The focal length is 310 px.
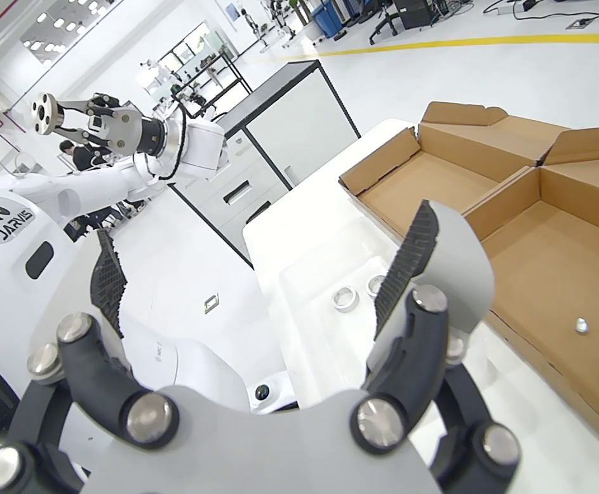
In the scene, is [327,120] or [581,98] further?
[581,98]

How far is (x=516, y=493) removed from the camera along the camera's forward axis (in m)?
0.32

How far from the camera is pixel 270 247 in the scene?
836 mm

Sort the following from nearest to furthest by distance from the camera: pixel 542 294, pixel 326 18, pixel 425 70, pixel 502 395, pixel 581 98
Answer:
1. pixel 502 395
2. pixel 542 294
3. pixel 581 98
4. pixel 425 70
5. pixel 326 18

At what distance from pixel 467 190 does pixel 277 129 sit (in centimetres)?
70.3

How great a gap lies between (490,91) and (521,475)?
2244mm

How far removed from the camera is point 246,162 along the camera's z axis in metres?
1.10

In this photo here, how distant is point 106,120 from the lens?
0.40m

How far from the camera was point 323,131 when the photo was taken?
1.15 meters

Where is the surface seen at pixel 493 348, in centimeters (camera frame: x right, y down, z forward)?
(24.4, 13.0, 41.7)

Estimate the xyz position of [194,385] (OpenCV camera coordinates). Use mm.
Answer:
(-170, 218, 491)

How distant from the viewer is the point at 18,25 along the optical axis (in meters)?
4.15

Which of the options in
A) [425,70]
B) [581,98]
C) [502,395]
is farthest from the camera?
[425,70]

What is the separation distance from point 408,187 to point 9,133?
7.25 metres

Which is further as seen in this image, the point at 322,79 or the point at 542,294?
the point at 322,79

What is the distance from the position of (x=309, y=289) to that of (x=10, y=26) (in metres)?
6.91

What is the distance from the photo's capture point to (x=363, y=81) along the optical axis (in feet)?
10.43

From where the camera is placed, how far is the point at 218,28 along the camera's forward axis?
16.433ft

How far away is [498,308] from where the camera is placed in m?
0.44

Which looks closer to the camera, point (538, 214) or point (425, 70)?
point (538, 214)

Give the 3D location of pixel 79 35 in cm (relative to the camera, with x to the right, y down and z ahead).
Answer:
(-392.5, -375.0, 461.8)

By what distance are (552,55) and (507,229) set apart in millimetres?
2106

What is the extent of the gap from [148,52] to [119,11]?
0.79 metres
